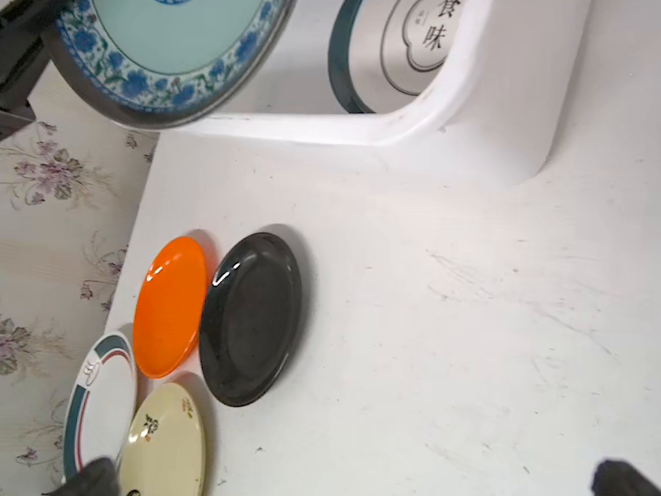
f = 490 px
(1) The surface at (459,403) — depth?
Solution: 0.322 m
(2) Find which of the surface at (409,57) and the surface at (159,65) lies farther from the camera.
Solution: The surface at (409,57)
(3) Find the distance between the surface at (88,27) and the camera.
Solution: 0.221 m
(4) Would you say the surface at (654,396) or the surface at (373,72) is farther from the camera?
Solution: The surface at (373,72)
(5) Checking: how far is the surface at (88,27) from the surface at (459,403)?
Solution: 0.288 m
